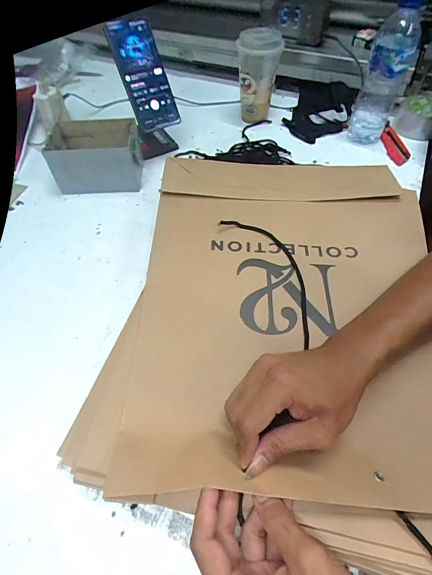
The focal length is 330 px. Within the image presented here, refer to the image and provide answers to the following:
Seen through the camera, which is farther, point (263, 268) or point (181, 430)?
point (263, 268)

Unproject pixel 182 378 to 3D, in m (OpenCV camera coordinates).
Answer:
(-0.034, 0.093, 0.334)

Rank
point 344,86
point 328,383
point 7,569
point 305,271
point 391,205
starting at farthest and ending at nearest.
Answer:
point 344,86, point 391,205, point 305,271, point 7,569, point 328,383

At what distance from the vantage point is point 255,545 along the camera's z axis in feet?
0.807

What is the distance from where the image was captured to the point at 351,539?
25.5 cm

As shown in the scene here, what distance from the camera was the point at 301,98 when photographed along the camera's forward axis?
29.71 inches

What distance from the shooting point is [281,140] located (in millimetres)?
644

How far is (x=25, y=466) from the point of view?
32.8cm

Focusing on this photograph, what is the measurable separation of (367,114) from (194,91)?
521 mm

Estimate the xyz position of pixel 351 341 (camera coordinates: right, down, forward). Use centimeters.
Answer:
(11.9, 4.7, 28.8)

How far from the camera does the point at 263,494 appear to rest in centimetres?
24.7

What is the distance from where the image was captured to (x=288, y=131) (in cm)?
67.1

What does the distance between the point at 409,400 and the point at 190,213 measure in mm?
329

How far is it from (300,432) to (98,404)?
190mm

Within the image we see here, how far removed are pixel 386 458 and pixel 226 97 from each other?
90.4cm

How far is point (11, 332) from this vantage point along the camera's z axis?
41.6cm

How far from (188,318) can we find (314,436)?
176mm

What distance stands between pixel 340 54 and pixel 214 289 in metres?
0.628

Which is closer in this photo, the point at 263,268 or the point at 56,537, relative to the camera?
the point at 56,537

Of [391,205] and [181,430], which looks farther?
[391,205]

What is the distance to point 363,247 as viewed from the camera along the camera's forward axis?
0.411 metres

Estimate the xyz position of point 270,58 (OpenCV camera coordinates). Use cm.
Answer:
(9.9, -41.9, 59.8)

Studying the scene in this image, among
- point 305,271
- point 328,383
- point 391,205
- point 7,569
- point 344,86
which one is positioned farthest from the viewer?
point 344,86
